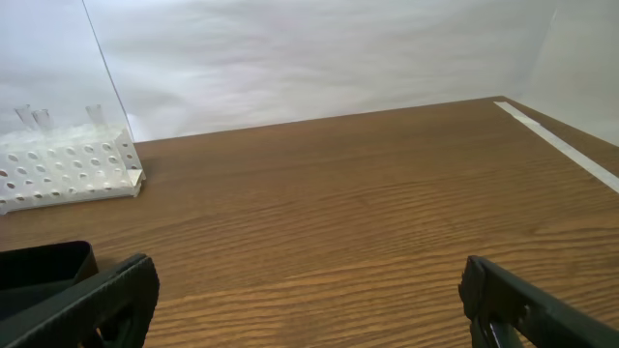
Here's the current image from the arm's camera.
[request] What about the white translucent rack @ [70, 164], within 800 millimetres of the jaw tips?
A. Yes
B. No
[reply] A
